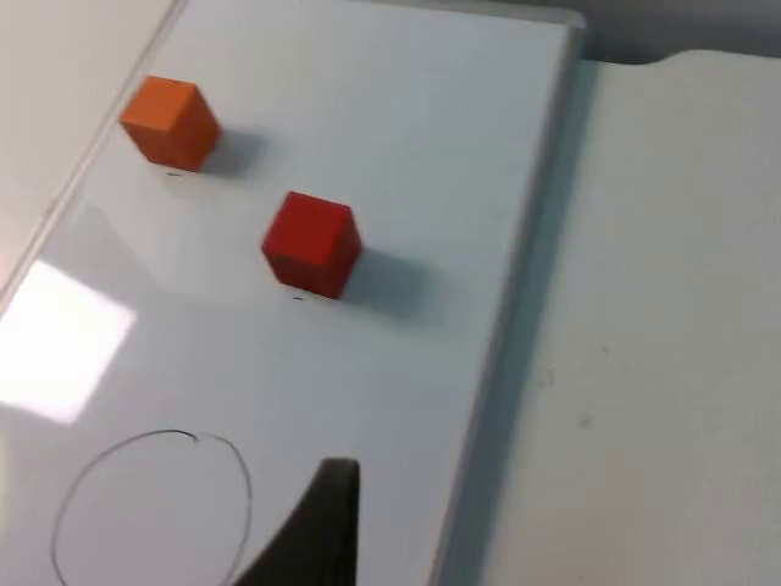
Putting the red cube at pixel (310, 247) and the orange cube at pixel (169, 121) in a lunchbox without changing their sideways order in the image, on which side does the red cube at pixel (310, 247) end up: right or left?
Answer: Right.
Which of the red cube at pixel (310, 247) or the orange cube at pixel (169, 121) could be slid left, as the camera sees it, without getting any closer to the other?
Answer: The orange cube.
